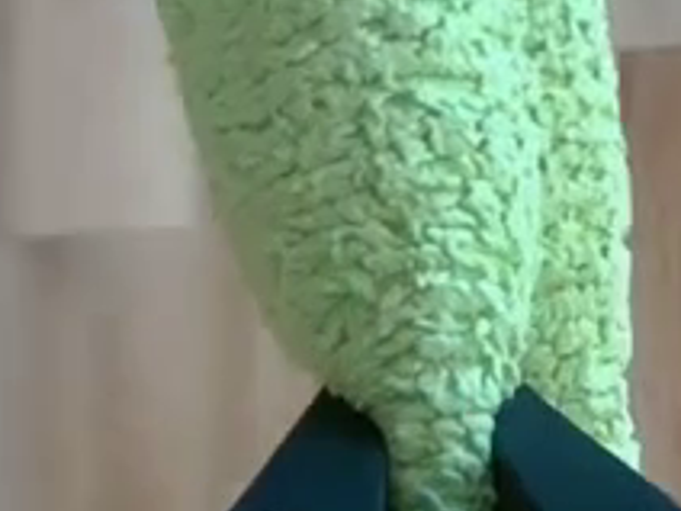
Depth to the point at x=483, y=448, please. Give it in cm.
9 centimetres

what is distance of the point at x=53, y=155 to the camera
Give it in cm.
20 centimetres

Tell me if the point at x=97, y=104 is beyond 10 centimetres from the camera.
Yep

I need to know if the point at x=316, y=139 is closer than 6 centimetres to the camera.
Nope

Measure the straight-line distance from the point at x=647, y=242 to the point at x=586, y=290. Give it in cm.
11 centimetres

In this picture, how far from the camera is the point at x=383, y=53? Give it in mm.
93 millimetres

